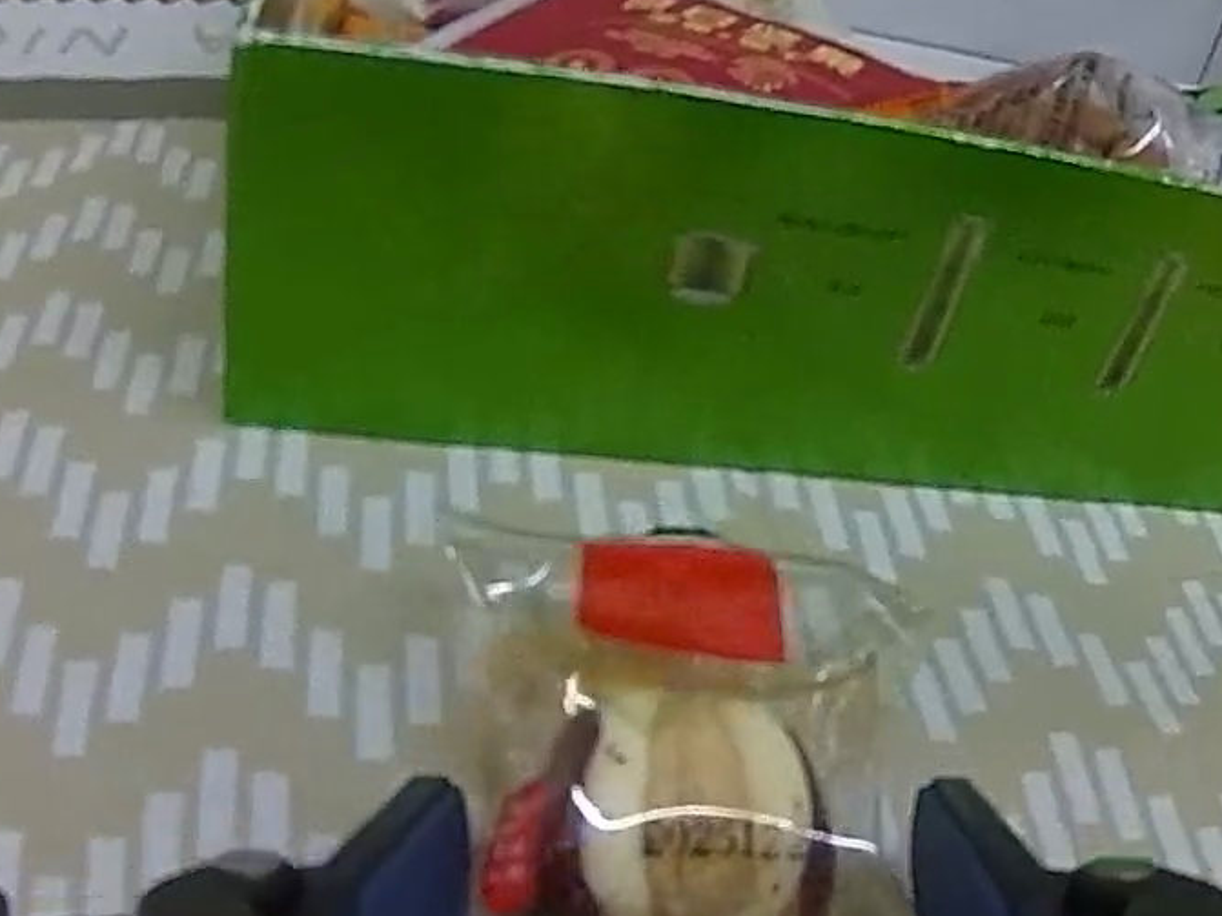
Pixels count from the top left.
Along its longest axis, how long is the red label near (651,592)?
25 millimeters
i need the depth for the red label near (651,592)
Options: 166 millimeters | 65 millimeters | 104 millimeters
166 millimeters
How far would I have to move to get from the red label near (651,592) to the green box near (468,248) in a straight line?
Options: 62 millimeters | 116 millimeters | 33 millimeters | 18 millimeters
62 millimeters
